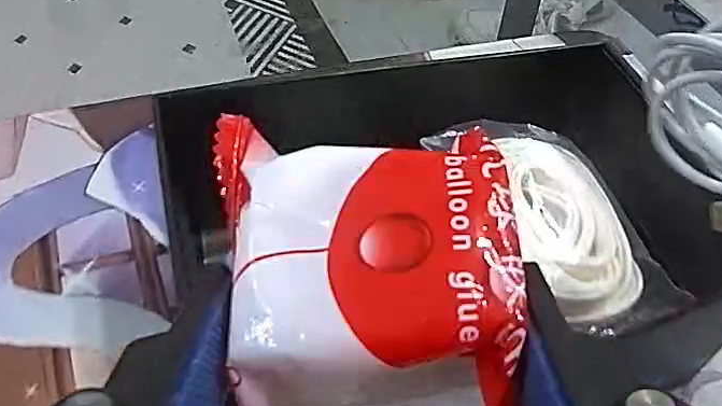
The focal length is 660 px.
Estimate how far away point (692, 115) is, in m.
0.153
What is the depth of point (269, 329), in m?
0.099
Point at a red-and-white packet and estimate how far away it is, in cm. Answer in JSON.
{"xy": [378, 275], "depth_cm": 10.3}
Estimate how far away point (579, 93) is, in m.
0.257
